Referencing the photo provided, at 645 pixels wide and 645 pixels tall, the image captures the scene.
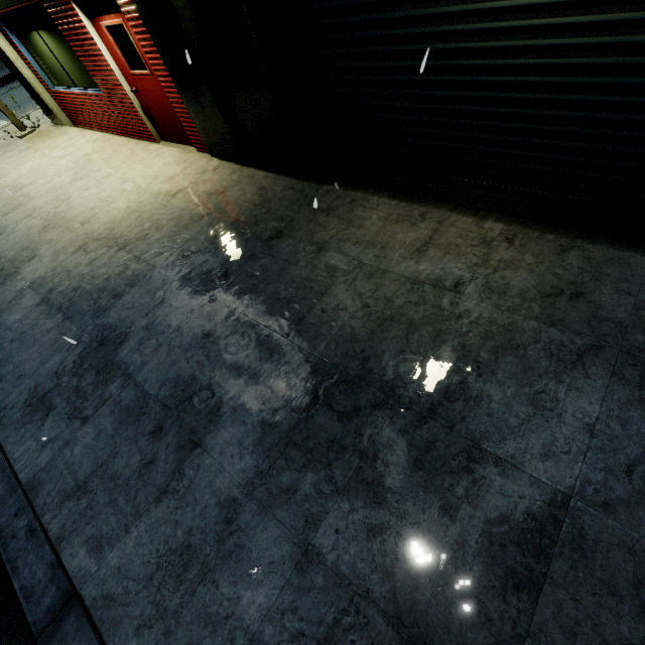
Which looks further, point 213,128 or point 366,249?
point 213,128

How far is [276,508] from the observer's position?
242 centimetres

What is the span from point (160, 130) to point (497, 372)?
8271mm

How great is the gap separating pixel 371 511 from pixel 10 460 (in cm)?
356

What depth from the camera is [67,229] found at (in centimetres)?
579

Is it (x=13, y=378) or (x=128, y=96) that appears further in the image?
(x=128, y=96)

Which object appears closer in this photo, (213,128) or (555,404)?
(555,404)

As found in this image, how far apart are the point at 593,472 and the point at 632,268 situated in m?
1.94

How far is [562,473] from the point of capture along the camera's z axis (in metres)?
2.16

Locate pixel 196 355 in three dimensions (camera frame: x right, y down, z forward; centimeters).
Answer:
(-135, 35, 345)

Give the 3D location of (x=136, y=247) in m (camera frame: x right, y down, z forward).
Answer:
(-2.84, -1.15, 4.93)

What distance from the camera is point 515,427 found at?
93.4 inches

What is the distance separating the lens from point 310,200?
4.63 m

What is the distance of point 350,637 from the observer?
1928mm

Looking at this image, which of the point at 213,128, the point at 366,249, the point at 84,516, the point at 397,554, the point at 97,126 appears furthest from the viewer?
the point at 97,126

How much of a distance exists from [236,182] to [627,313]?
5.32 metres

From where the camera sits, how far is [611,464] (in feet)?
6.98

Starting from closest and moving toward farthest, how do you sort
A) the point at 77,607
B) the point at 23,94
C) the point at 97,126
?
the point at 77,607
the point at 97,126
the point at 23,94

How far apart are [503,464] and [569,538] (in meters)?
0.50

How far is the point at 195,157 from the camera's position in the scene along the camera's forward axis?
20.8 feet

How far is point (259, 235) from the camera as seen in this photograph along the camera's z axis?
442 cm

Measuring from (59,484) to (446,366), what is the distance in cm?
362

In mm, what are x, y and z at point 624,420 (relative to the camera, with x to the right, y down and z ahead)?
(2106, 686, 2250)
